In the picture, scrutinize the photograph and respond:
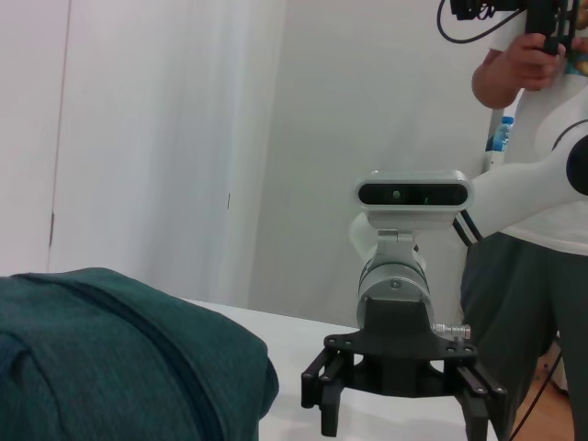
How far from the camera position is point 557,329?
1.234m

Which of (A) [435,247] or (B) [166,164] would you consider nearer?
(B) [166,164]

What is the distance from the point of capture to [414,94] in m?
1.847

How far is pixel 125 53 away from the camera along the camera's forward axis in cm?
85.4

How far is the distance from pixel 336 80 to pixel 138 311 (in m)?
1.691

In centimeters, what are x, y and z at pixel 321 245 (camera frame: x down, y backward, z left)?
(7.6, -189.0, -11.0)

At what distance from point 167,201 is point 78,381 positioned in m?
0.901

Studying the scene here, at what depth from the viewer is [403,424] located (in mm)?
617

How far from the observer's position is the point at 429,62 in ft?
6.022

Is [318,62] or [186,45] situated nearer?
[186,45]

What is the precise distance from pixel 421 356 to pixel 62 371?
22.6 centimetres

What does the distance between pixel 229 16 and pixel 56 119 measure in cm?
69.3

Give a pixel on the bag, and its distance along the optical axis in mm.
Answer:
(110, 367), 222 mm

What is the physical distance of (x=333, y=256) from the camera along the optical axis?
6.202 ft

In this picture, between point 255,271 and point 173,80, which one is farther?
point 255,271

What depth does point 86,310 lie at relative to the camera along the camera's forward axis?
26.6 centimetres

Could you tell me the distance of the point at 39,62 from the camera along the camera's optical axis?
2.168 ft

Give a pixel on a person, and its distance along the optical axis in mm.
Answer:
(549, 285), 1149 mm

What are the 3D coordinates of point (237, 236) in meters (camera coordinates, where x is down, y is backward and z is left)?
(0.039, -1.625, 0.148)
